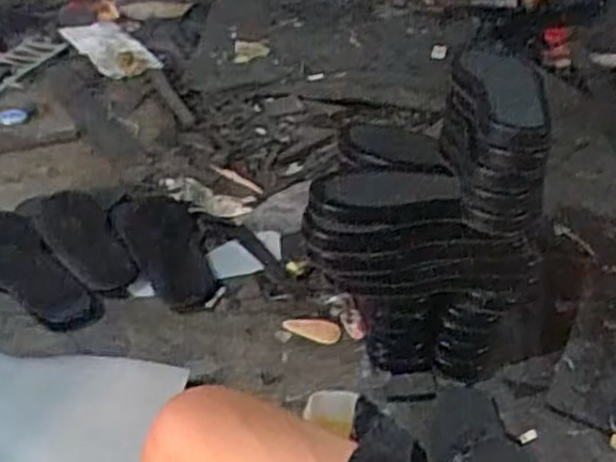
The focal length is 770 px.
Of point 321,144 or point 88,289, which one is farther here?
point 321,144

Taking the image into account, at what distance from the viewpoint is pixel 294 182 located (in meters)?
1.251

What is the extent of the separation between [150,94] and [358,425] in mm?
887

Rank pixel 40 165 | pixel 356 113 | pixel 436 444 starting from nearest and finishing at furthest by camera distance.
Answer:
pixel 436 444 → pixel 40 165 → pixel 356 113

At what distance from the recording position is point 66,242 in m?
1.079

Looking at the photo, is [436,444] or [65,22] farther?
[65,22]

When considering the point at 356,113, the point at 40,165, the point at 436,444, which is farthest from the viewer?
the point at 356,113

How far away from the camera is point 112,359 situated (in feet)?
2.892

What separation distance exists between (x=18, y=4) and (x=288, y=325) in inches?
46.35

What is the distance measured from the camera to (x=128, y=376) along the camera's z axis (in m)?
0.867

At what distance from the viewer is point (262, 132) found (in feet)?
4.478

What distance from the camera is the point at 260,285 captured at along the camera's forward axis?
41.38 inches

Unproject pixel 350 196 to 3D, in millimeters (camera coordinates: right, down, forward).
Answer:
(45, -37, 823)

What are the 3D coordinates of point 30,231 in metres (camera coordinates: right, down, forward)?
(-0.390, 0.001, 1.095)

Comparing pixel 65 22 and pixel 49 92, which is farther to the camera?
pixel 65 22

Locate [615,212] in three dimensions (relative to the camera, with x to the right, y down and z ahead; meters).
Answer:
(0.491, -0.030, 1.210)

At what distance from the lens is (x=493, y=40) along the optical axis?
5.486ft

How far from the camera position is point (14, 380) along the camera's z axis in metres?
0.865

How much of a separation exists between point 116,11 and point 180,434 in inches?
54.76

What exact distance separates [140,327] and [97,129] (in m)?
0.506

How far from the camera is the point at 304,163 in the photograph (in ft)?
4.230

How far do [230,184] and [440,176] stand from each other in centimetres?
46.6

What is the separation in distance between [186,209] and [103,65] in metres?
0.559
